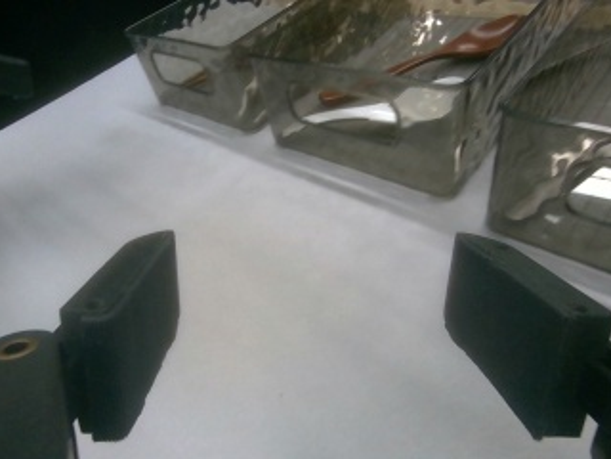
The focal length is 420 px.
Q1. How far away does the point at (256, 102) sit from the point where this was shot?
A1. 341 mm

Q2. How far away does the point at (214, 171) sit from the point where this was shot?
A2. 327 mm

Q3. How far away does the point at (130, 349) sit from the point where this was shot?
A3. 69 mm

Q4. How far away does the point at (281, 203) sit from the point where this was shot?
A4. 286 mm

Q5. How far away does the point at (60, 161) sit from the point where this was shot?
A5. 383 mm

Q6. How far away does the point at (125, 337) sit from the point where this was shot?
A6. 67 mm

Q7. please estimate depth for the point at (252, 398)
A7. 194 mm

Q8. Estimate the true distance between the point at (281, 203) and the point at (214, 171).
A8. 75 mm

